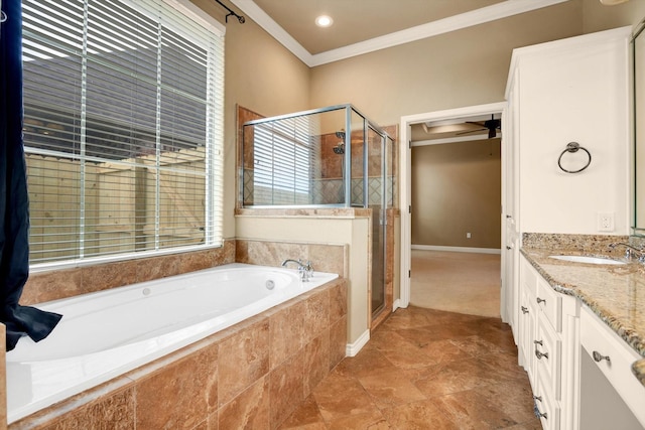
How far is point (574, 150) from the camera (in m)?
1.920
